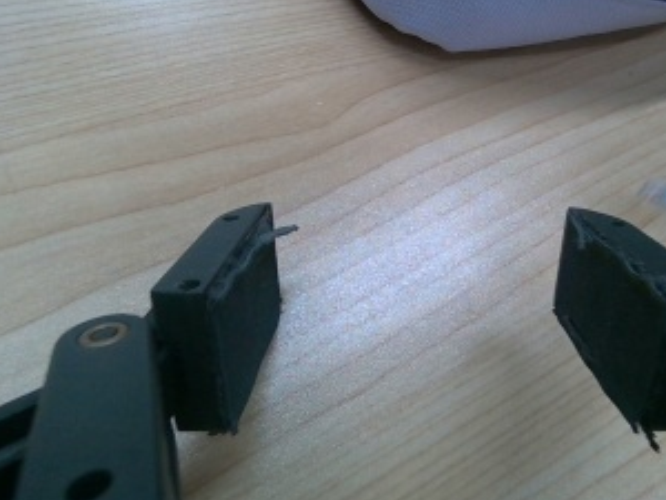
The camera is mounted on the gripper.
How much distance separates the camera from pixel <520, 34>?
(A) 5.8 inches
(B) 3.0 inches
A
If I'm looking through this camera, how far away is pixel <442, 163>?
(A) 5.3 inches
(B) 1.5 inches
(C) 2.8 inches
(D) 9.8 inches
A
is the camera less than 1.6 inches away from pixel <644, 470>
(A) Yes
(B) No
B
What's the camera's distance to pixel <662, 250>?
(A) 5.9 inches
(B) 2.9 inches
B
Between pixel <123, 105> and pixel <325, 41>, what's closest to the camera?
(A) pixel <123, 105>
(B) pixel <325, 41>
A
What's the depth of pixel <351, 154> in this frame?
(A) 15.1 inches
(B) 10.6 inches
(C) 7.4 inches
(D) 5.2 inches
D
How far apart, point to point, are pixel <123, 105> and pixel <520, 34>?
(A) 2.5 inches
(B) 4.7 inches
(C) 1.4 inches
B
